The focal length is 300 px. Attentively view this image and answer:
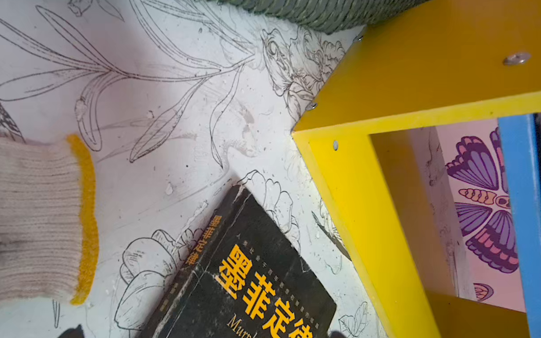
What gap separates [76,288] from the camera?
0.407 ft

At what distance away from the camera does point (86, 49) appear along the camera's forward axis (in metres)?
0.143

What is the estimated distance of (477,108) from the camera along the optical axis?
204 mm

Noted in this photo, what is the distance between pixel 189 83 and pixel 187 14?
4.4cm

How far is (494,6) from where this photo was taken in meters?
0.282

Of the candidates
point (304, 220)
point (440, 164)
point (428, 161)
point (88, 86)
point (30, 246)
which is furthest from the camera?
point (440, 164)

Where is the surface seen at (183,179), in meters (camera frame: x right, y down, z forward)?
(-0.058, 0.006, 0.189)

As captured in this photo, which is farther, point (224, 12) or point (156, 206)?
point (224, 12)

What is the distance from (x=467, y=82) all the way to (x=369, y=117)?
0.056 meters

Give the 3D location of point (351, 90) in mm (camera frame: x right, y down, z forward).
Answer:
(67, -65, 290)

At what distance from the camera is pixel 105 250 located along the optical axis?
0.146 meters

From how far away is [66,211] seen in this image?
0.123m

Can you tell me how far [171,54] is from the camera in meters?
0.185

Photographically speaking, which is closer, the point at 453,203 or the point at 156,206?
the point at 156,206

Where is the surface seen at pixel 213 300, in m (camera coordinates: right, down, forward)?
(-0.037, 0.079, 0.185)

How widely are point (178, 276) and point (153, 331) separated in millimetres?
33

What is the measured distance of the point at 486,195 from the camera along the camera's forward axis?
688 millimetres

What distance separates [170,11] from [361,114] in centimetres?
15.6

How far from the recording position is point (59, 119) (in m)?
0.131

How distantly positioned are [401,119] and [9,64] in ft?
0.764

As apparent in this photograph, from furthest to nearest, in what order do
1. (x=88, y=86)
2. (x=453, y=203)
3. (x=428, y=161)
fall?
(x=453, y=203) > (x=428, y=161) > (x=88, y=86)

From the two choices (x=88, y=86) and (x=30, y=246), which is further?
(x=88, y=86)

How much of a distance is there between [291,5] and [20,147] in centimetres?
19.7
